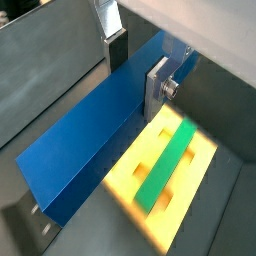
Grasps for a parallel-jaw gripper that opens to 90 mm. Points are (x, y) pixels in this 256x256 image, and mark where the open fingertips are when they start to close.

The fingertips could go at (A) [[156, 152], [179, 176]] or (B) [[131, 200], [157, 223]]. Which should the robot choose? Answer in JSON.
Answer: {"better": "A", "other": "off_balance"}

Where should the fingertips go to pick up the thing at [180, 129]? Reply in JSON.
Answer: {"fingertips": [[156, 154], [178, 175]]}

